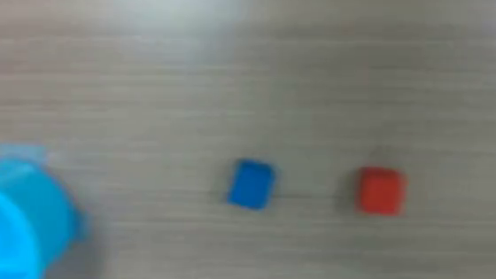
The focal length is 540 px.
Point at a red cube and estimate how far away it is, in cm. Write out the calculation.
Position in the image: (383, 185)
Edges: (359, 190), (404, 192)
Size in the image = √((404 - 359)² + (192 - 190)²) = 45 px
Real size ≈ 2.9 cm
Depth = focal length · real size / size in the image = 540 · 2.9 / 45 = 34.8 cm
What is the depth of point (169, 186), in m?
0.383
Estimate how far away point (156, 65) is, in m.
0.361
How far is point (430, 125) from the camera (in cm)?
36.8
